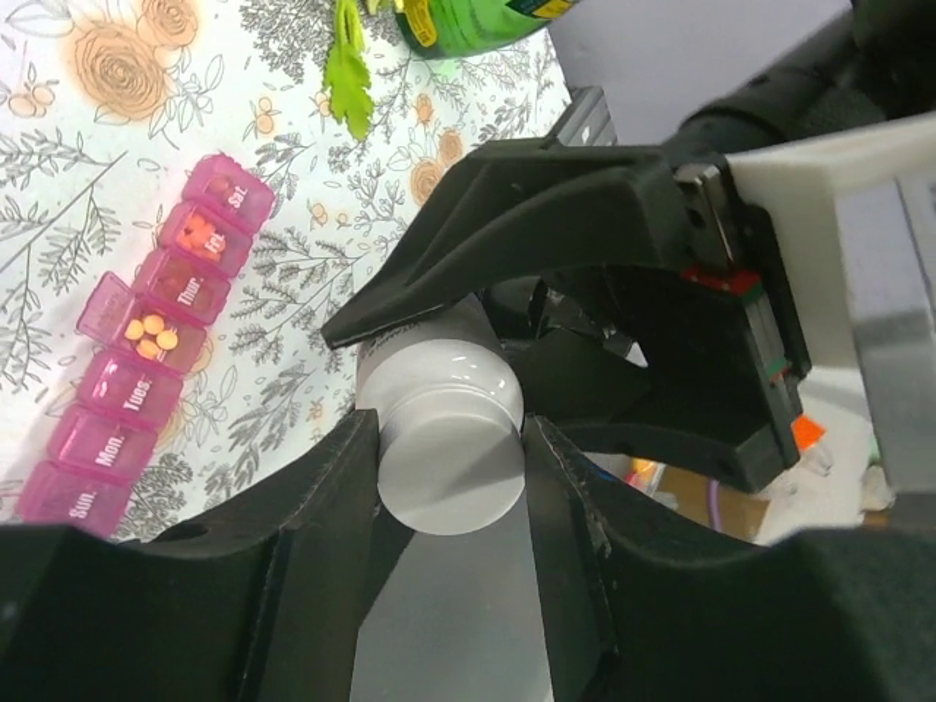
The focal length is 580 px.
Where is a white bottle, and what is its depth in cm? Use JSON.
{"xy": [436, 379], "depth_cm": 15.4}
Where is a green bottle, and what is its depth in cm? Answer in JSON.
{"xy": [440, 28], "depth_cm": 38.2}
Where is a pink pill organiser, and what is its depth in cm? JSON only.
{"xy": [151, 322], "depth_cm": 28.9}
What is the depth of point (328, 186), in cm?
37.3
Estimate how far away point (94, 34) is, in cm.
26.5
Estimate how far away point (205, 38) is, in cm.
30.3
